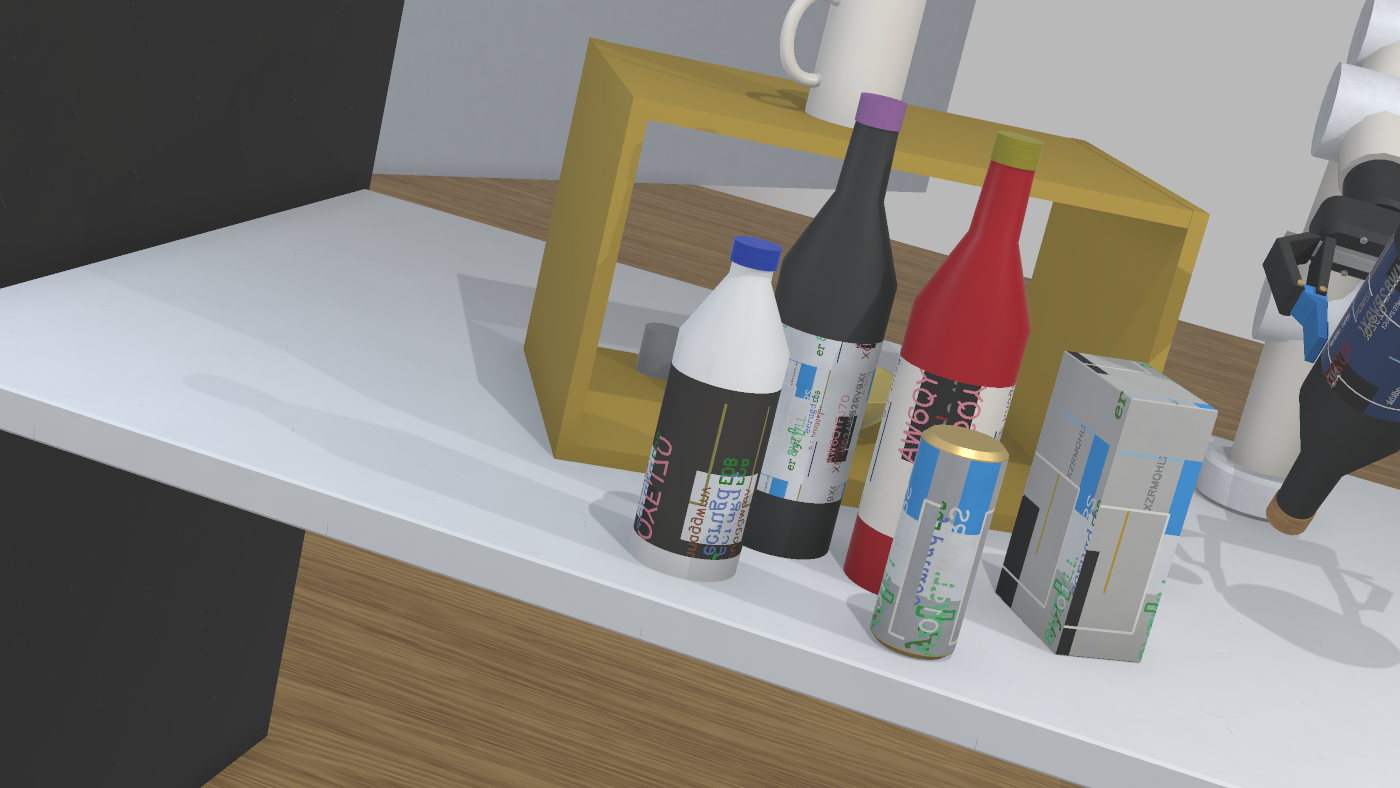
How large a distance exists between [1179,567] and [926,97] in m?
5.358

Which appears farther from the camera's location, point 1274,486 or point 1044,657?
point 1274,486

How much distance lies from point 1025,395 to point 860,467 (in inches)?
9.08

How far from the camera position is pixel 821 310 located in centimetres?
132.1

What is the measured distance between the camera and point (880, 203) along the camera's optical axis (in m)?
1.330

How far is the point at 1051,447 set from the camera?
53.04 inches

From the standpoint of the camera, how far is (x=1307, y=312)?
1.376 m

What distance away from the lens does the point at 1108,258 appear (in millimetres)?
1603

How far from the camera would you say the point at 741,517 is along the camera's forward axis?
129.2cm

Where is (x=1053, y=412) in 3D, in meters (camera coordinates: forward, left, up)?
(1.350, -0.228, -0.012)

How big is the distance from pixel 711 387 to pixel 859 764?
1.428m

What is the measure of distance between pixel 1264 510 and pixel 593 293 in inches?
24.60

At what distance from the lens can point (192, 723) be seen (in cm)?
210.7

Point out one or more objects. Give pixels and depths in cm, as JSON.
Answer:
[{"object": "can", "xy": [938, 541], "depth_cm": 122.6}]

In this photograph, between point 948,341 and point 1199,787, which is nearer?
point 1199,787

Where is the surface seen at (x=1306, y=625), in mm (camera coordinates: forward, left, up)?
(1478, -429, -164)

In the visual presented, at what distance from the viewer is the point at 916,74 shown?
6693 mm

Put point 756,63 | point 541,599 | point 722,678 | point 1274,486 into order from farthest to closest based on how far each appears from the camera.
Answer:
point 756,63 → point 722,678 → point 1274,486 → point 541,599
